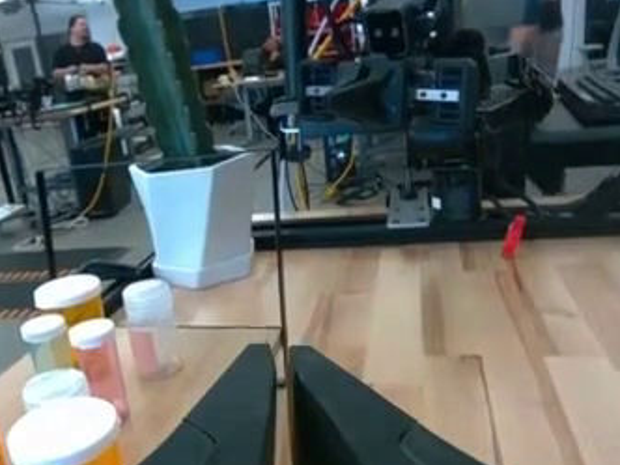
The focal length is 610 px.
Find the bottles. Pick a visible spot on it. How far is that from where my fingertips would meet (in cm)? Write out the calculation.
Where the fingertips would meet: at (282, 371), depth ≈ 11.0 cm
Bottles: at (68, 419), depth ≈ 25.4 cm
Ahead = object depth - fingertip depth = 25.4 - 11.0 = 14.4 cm
Right of the fingertips ≈ -7.6 cm
Down from the fingertips ≈ 4.5 cm
Straight-line distance = √(ahead² + right² + down²) = √(14.4² + (-7.6)² + 4.5²) = 16.9 cm
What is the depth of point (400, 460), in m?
0.064
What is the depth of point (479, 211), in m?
0.578
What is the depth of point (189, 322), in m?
0.481
